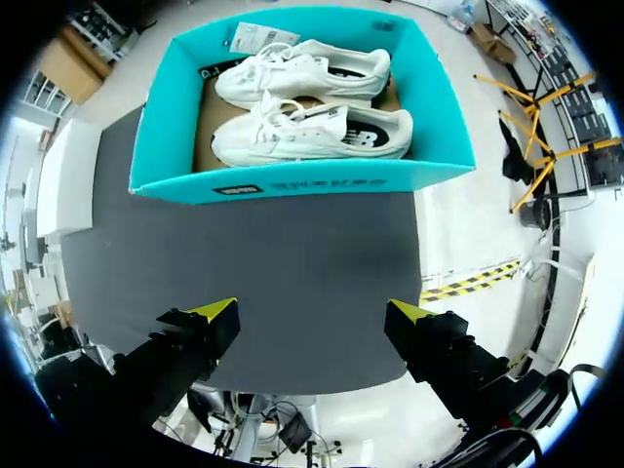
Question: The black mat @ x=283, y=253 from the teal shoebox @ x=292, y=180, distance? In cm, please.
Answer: about 14.0 cm

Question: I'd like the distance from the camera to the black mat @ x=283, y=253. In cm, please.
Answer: about 32.6 cm

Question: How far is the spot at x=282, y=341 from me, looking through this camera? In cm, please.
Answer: about 32.8 cm

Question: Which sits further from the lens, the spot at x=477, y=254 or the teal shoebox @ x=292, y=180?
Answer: the spot at x=477, y=254

